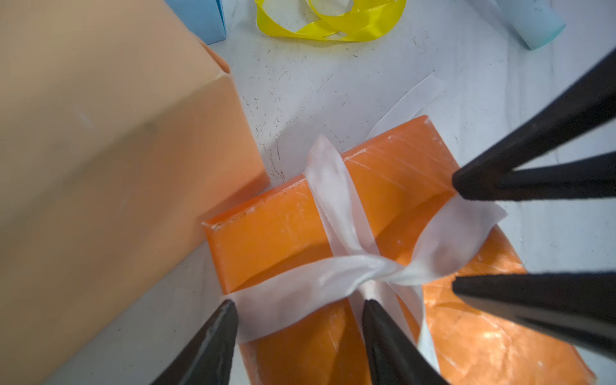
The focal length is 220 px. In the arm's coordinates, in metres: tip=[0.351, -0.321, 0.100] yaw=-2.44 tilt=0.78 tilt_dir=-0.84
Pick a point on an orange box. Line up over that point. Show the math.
Orange box: at (266, 237)
Where the gripper would land: (303, 311)
Gap right in the picture ≈ -0.017 m
Gap up in the picture ≈ 0.030 m
Picture right, in the arm's axes = (cos(yaw), sin(yaw)) = (cos(-2.44), sin(-2.44)) = (-0.764, -0.645)
Picture up, in the arm's axes = (-sin(yaw), cos(yaw)) = (0.645, -0.764)
Move = gap right × picture right + gap up × picture up = -0.017 × (-0.764, -0.645) + 0.030 × (0.645, -0.764) = (0.032, -0.012) m
Target = tip + move = (0.351, -0.321) + (0.032, -0.012) = (0.383, -0.333) m
Length of the move = √(0.032² + (-0.012)²) = 0.034 m
Lined up to begin with (within 0.02 m)? 0.034 ≥ 0.02, so no
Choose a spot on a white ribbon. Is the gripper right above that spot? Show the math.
White ribbon: at (358, 274)
Where the gripper would land: (303, 311)
Gap right in the picture ≈ 0.023 m
Gap up in the picture ≈ 0.015 m
Picture right, in the arm's axes = (cos(yaw), sin(yaw)) = (cos(-2.44), sin(-2.44)) = (-0.764, -0.645)
Picture up, in the arm's axes = (-sin(yaw), cos(yaw)) = (0.645, -0.764)
Move = gap right × picture right + gap up × picture up = 0.023 × (-0.764, -0.645) + 0.015 × (0.645, -0.764) = (-0.008, -0.026) m
Target = tip + move = (0.351, -0.321) + (-0.008, -0.026) = (0.343, -0.347) m
Length of the move = √((-0.008)² + (-0.026)²) = 0.027 m
Lined up (within 0.02 m)? 0.027 ≥ 0.02, so no
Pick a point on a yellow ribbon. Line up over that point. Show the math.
Yellow ribbon: at (373, 16)
Where the gripper would land: (303, 311)
Gap right in the picture ≈ 0.068 m
Gap up in the picture ≈ 0.237 m
Picture right, in the arm's axes = (cos(yaw), sin(yaw)) = (cos(-2.44), sin(-2.44)) = (-0.764, -0.645)
Picture up, in the arm's axes = (-sin(yaw), cos(yaw)) = (0.645, -0.764)
Move = gap right × picture right + gap up × picture up = 0.068 × (-0.764, -0.645) + 0.237 × (0.645, -0.764) = (0.101, -0.225) m
Target = tip + move = (0.351, -0.321) + (0.101, -0.225) = (0.452, -0.546) m
Length of the move = √(0.101² + (-0.225)²) = 0.247 m
Lined up to begin with (within 0.02 m)? 0.247 ≥ 0.02, so no
